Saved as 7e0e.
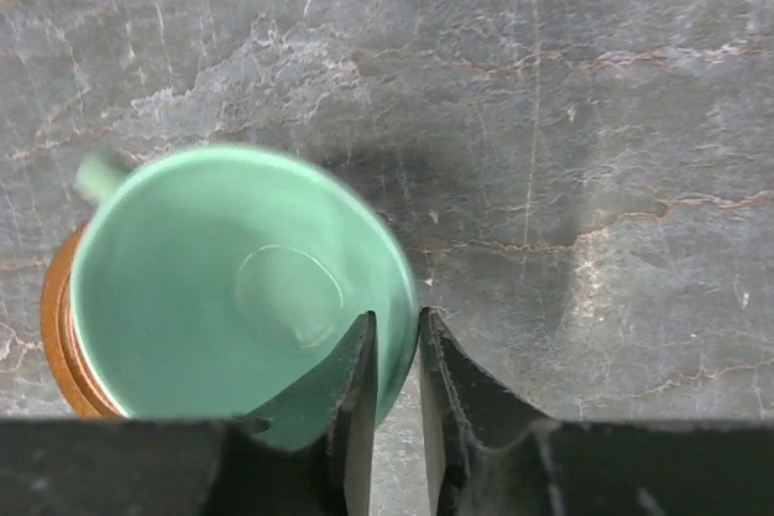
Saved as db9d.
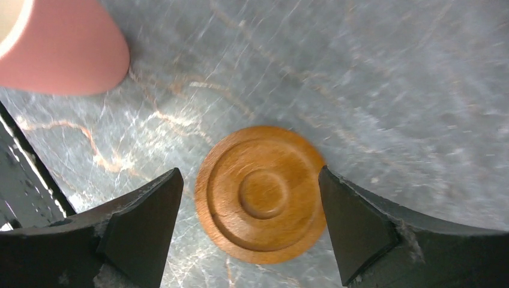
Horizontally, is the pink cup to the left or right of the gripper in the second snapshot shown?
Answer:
Left
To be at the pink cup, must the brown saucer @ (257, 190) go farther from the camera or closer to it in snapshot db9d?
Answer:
Closer
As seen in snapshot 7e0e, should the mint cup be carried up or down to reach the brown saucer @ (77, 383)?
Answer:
Down
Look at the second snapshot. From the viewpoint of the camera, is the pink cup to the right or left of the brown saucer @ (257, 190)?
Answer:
Left
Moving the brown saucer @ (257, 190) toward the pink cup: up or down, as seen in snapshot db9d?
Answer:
Up
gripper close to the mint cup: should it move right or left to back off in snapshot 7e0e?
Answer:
Right
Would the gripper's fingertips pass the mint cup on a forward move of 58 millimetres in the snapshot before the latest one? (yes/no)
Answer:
Yes
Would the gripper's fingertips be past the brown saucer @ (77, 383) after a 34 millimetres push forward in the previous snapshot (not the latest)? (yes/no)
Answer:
Yes
